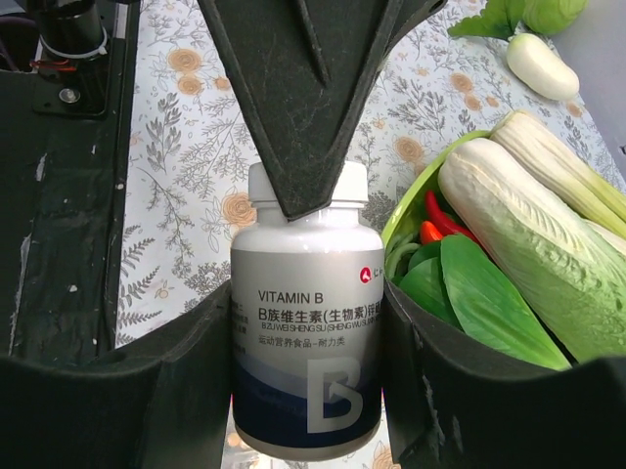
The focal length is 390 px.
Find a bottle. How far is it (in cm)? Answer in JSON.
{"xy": [307, 274], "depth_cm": 10.4}
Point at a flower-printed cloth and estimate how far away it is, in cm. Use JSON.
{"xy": [442, 88], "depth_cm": 57.0}
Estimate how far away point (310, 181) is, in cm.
10.4
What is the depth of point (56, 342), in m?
0.317
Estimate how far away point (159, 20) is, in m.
0.488
